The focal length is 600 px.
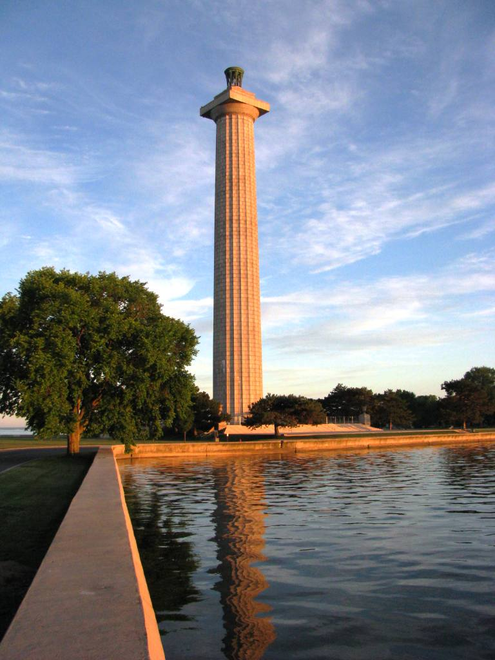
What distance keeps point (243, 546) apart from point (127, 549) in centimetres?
484

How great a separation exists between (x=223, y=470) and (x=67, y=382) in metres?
10.6

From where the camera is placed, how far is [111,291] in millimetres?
39062

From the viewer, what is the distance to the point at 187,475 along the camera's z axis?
30.4m

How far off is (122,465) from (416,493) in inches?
835

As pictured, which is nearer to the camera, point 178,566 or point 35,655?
point 35,655

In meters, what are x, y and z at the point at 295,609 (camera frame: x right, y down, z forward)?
(0.68, 3.97, 8.57)

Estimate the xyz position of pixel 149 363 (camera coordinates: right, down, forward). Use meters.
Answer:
(-5.88, 2.02, 36.03)

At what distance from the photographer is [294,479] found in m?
27.6

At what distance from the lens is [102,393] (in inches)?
1476

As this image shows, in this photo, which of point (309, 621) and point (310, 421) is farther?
point (310, 421)

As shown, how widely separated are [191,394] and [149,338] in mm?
6139

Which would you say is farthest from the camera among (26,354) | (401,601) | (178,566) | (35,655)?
(26,354)

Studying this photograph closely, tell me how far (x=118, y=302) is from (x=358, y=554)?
30.5 meters

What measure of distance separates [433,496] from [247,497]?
6.48 meters

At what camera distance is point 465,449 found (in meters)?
55.2

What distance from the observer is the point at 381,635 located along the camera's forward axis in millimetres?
7535

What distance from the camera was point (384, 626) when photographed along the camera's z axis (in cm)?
784

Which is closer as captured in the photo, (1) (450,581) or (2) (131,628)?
(2) (131,628)

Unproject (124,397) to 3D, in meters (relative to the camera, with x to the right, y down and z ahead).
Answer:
(-7.39, 4.09, 36.25)

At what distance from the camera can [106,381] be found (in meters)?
36.8

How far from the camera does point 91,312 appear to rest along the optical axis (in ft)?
117

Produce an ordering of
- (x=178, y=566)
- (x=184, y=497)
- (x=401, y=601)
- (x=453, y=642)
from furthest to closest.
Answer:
(x=184, y=497) > (x=178, y=566) > (x=401, y=601) > (x=453, y=642)
